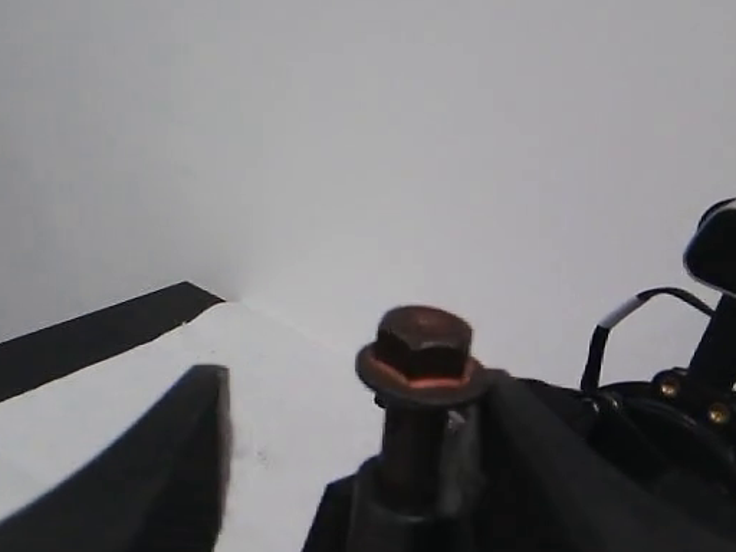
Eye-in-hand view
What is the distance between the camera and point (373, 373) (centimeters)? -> Approx. 10.9 centimeters
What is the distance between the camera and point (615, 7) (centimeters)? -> Approx. 55.3 centimeters
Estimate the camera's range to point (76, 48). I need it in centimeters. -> Approx. 82.0 centimeters
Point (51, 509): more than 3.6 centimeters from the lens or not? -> Yep
